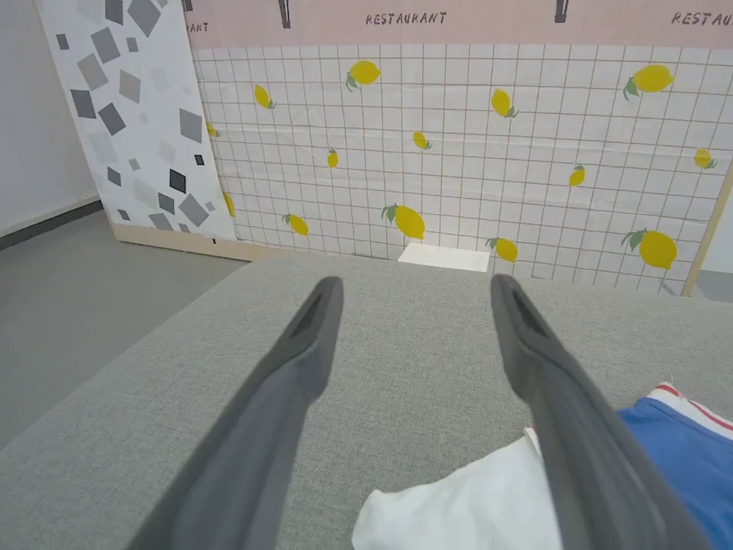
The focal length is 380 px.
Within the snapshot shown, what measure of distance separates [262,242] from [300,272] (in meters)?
0.783

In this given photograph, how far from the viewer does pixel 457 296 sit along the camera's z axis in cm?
39.4

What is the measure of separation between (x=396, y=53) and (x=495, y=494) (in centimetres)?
84.9

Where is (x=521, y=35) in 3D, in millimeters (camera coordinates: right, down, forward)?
(307, -479, 690)

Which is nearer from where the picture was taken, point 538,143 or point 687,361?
point 687,361

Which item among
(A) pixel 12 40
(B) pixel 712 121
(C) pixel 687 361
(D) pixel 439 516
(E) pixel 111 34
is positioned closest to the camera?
(D) pixel 439 516

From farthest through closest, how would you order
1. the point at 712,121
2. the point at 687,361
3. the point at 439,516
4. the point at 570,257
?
the point at 570,257 → the point at 712,121 → the point at 687,361 → the point at 439,516

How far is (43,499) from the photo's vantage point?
0.250m

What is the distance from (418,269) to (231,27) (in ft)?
2.718

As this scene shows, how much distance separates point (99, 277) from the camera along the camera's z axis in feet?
4.319

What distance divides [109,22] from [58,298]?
2.710 ft

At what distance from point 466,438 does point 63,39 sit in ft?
4.920

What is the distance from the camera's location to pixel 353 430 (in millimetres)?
262

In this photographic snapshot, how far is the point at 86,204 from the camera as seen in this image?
1.755m

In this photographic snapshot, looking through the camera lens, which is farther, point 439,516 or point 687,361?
point 687,361

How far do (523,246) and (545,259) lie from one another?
65 mm

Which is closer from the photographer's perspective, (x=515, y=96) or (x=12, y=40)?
(x=515, y=96)

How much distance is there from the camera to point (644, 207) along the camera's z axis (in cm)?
75.5

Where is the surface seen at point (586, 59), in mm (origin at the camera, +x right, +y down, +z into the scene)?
(432, -425, 669)

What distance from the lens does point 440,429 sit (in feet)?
0.831

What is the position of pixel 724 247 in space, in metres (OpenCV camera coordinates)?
(0.942, -0.072, 0.868)

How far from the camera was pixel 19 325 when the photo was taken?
1108 millimetres

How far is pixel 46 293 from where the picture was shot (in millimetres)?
1250
